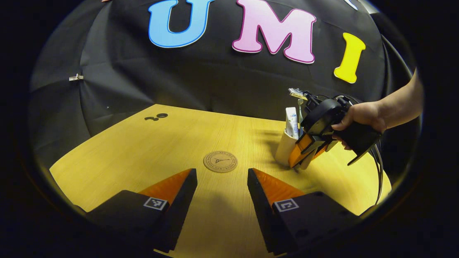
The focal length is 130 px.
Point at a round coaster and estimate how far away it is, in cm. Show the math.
Location: (220, 161)
Opposite edges: (203, 162), (237, 162)
Apparent span = 237 - 203 = 34 px
True span ~ 8.4 cm
Distance = focal length * true span / apparent span = 130 * 8.4 / 34 = 32.1 cm
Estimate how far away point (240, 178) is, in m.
0.257
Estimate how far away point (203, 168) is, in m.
0.284
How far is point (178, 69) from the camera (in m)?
0.537
